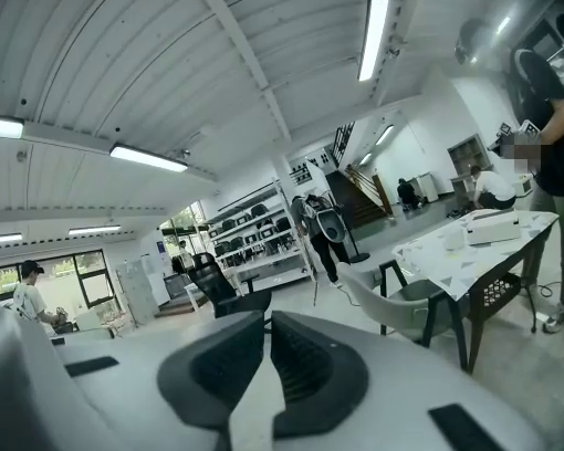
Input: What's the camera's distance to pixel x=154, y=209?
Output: About 147.5 in
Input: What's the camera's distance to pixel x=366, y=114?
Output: About 122.9 in
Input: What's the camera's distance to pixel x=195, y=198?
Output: About 156.7 in
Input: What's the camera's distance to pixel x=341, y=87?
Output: About 95.7 in
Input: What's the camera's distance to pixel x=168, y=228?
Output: About 178.3 in
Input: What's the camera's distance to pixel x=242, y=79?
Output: About 65.4 in
